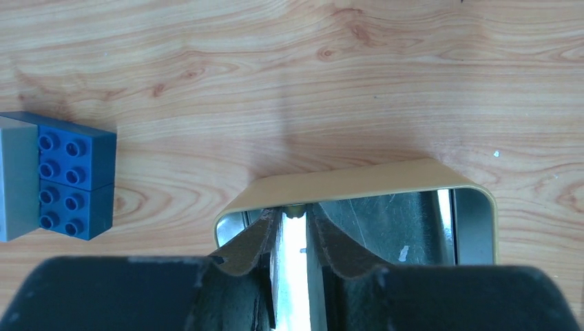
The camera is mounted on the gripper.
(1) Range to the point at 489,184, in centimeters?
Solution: around 15.6 cm
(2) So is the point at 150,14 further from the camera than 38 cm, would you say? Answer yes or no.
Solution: no
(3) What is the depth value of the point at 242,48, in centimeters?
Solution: around 15.8 cm
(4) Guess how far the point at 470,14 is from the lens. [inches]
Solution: around 5.5 in
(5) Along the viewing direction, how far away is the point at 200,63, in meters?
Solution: around 0.163 m
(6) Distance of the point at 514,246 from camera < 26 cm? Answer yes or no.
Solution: yes
